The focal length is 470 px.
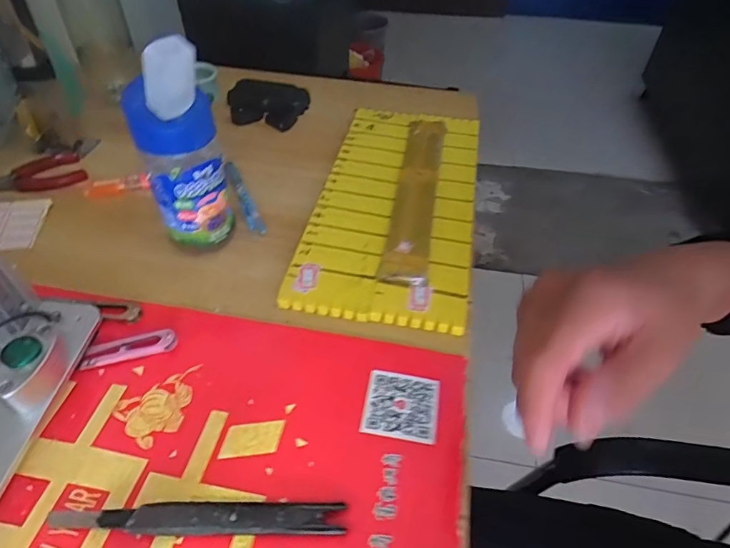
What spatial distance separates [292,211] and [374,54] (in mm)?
1427

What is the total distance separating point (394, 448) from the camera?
321mm

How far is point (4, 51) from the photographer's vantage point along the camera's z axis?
1.624 feet

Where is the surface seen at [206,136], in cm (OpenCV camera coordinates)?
(-13.1, -11.3, 38.7)

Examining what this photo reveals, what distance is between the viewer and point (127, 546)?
277 mm

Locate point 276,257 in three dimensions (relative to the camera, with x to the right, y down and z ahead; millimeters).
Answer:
(-85, -16, 454)

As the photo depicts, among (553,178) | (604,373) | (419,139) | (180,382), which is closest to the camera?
(604,373)

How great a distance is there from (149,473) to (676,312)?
1.062 feet

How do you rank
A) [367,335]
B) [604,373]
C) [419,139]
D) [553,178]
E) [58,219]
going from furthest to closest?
1. [553,178]
2. [419,139]
3. [58,219]
4. [367,335]
5. [604,373]

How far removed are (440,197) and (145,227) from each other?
0.303 m

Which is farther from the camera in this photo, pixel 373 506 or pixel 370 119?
pixel 370 119

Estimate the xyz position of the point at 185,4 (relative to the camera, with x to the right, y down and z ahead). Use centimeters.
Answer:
(-29.6, -44.4, 77.7)

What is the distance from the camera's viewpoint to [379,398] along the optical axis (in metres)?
0.347

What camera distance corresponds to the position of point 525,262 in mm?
1355

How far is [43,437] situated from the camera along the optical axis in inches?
12.60

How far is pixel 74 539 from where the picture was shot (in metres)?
0.277

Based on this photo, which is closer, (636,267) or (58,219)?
(636,267)

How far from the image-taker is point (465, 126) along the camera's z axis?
1.943 ft

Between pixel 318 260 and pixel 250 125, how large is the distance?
0.283 metres

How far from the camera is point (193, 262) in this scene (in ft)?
1.449

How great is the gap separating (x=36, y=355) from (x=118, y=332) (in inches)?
3.04

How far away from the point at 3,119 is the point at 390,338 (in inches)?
20.98

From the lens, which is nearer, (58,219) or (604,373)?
(604,373)
